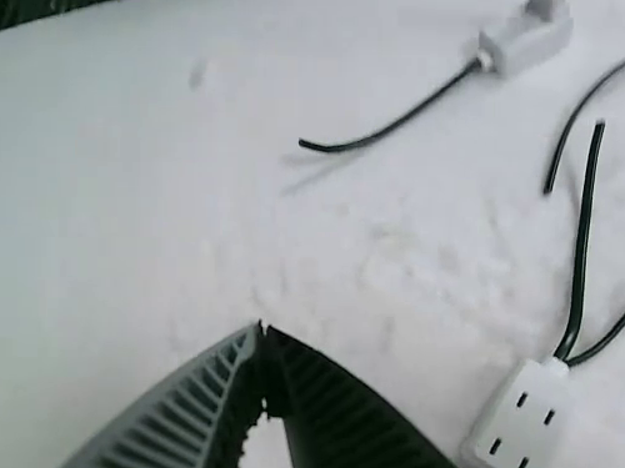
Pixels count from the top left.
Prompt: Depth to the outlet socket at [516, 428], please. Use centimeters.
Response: 24

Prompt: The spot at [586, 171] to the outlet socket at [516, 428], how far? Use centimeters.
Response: 13

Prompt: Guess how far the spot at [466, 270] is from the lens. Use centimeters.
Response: 27

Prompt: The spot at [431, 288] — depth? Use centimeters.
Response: 27

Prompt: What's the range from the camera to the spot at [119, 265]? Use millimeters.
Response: 305

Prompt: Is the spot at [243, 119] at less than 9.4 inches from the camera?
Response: No.

